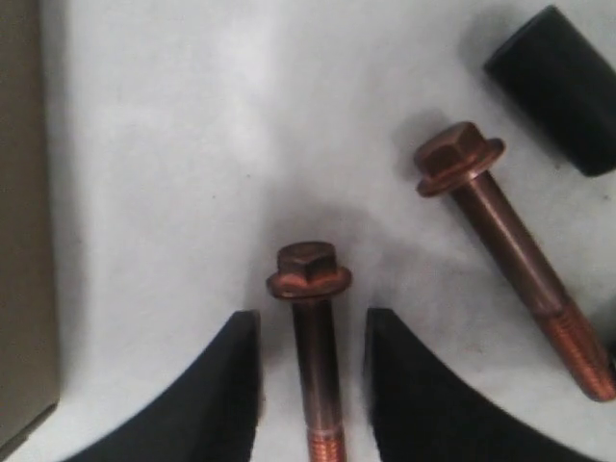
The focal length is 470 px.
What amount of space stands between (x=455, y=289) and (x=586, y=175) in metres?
0.039

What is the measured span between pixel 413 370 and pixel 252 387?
2.8 cm

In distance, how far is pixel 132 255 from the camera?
0.124m

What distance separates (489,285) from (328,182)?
47 millimetres

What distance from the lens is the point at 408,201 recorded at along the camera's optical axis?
4.55 inches

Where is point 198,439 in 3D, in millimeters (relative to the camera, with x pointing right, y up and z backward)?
(-15, -32, -66)

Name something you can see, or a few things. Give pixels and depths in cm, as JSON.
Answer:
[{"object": "coppery hex bolt", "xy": [308, 274], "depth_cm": 10.5}]

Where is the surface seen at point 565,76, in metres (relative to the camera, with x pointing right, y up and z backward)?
(0.052, 0.027, -0.097)

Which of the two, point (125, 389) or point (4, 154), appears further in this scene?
point (125, 389)

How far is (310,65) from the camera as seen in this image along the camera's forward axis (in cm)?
11.2

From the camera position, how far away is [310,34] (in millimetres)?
111

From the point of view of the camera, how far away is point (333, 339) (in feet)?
0.379

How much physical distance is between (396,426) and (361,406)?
31 millimetres

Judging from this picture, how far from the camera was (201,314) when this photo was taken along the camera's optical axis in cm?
12.5

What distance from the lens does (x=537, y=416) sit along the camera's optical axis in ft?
0.397

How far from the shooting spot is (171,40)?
4.50 inches
